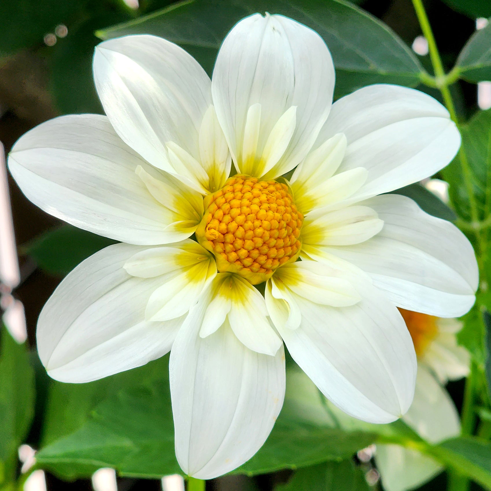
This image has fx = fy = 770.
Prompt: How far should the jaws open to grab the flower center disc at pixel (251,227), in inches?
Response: Approximately 0.7 in.

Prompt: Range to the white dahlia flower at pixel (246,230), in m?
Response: Approximately 0.151 m.

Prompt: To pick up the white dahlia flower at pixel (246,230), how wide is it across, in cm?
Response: Approximately 8.8 cm.

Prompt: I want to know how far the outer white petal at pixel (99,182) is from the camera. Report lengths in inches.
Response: Approximately 5.5 in.

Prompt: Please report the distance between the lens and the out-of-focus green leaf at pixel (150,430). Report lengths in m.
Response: Approximately 0.171 m.

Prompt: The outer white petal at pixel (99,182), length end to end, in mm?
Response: Approximately 35 mm.

